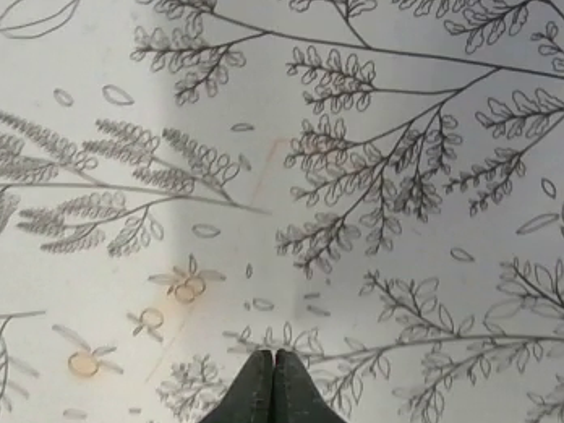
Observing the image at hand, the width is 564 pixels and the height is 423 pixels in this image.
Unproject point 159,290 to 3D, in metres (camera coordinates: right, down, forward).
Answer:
(-0.032, 0.021, 0.164)

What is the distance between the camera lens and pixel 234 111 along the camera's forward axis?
14.5 centimetres

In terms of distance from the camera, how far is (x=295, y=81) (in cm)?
14.1

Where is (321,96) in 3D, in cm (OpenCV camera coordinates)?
(0.9, -2.5, 14.1)

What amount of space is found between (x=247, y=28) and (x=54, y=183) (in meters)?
0.061

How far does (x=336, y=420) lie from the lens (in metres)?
0.096

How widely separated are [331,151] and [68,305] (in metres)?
0.082

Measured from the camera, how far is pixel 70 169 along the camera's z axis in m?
0.156

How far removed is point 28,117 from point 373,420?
11.7 centimetres

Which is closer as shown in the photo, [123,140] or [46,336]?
[123,140]

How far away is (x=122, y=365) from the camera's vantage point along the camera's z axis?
0.571ft

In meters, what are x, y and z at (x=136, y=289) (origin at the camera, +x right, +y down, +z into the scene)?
(-0.038, 0.020, 0.164)

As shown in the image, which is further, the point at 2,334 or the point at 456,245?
the point at 2,334

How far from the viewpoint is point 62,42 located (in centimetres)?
14.5

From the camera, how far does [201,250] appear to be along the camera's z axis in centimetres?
15.8

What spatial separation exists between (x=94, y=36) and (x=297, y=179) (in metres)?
0.054

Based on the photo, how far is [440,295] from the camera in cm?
15.3

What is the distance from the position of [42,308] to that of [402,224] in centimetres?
9.9

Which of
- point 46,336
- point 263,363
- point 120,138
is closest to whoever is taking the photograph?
point 263,363

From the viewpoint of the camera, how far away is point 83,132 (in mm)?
152

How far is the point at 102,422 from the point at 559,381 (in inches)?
5.03

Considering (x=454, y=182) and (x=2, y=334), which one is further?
(x=2, y=334)

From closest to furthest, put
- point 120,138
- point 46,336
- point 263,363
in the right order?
point 263,363 < point 120,138 < point 46,336
